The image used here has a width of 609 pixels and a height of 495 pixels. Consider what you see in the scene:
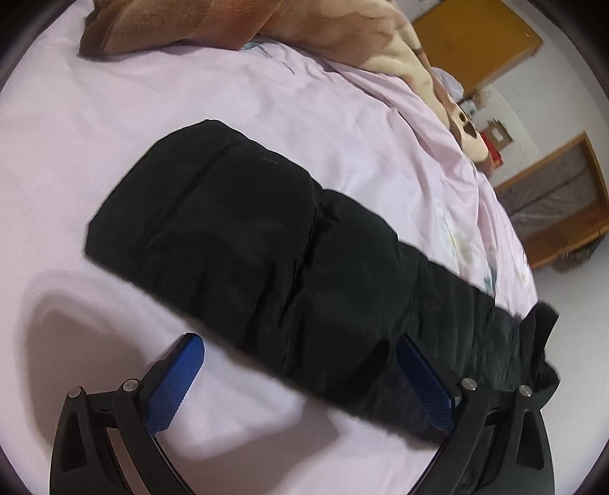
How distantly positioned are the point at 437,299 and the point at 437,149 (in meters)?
0.36

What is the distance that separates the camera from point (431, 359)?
83 mm

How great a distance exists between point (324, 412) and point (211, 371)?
0.214ft

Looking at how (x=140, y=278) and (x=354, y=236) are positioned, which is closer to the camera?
(x=140, y=278)

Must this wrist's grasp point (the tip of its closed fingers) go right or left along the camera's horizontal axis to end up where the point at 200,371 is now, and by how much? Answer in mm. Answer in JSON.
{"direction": "left", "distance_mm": 47}

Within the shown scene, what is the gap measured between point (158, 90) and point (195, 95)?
36 mm

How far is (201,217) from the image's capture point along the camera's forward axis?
103 millimetres

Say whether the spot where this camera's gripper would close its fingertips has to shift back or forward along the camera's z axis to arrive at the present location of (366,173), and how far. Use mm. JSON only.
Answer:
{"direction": "forward", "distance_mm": 82}

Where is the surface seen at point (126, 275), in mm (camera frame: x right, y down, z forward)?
(-81, 5, 85)

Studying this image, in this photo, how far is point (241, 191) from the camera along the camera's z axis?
118mm

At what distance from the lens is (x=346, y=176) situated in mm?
195

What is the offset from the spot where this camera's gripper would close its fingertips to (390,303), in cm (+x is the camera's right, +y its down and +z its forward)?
(5.4, -1.2, 0.3)

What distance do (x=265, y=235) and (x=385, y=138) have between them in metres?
0.26

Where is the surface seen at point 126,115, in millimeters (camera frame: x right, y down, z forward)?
(-126, -108, 106)

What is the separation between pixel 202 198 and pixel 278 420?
0.390 ft

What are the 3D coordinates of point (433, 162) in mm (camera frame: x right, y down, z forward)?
(253, -199, 367)

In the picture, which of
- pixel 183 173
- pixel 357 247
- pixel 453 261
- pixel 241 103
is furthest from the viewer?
pixel 453 261

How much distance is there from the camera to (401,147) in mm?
275

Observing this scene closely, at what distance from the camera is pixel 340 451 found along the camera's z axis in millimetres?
107

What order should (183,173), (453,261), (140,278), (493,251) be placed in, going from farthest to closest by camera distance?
(493,251) > (453,261) > (183,173) > (140,278)

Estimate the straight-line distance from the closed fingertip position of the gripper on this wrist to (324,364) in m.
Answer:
0.03

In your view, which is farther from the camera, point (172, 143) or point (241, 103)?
point (241, 103)

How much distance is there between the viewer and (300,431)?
0.334 ft

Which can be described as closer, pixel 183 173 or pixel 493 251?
pixel 183 173

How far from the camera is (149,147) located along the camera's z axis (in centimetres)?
11.3

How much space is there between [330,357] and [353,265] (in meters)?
0.05

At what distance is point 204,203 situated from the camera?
10.7cm
